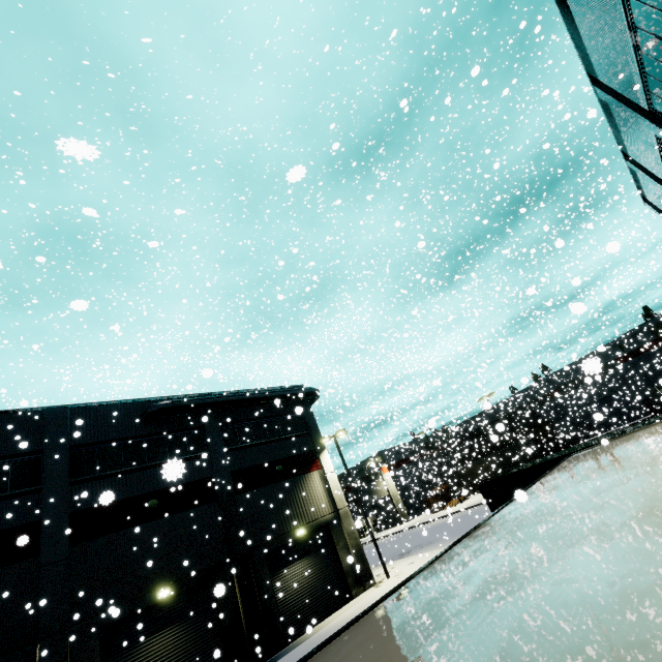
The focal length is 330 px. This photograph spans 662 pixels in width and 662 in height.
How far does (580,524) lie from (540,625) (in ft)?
4.81

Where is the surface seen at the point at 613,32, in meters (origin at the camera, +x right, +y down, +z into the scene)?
(8.33, -8.78, 9.74)

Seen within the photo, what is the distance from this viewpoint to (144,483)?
18.2 m

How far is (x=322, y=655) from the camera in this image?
2334 mm

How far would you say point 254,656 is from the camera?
1633 cm

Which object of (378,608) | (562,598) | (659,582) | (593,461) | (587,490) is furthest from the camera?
(593,461)

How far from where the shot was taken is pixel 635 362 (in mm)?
48469

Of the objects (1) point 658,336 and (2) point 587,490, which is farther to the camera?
(1) point 658,336

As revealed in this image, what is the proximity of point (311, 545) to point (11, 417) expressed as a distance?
18400 millimetres

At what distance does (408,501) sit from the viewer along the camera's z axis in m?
52.7

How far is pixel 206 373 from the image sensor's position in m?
4.77

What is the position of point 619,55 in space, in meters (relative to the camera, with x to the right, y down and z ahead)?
(9.21, -8.81, 10.58)

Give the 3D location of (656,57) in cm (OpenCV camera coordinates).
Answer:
(928, -781, 945)

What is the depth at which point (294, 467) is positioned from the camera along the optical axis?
23875mm

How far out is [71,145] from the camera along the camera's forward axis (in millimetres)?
1634

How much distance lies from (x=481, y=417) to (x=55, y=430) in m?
65.6

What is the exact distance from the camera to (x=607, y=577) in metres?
1.68

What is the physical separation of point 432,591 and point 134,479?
796 inches

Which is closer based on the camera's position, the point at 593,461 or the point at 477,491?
the point at 593,461

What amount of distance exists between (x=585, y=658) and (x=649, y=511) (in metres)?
1.64

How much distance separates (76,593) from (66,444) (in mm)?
6716

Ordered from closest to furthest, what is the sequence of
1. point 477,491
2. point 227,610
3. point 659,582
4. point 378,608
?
1. point 659,582
2. point 378,608
3. point 227,610
4. point 477,491

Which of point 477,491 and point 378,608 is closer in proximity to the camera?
point 378,608
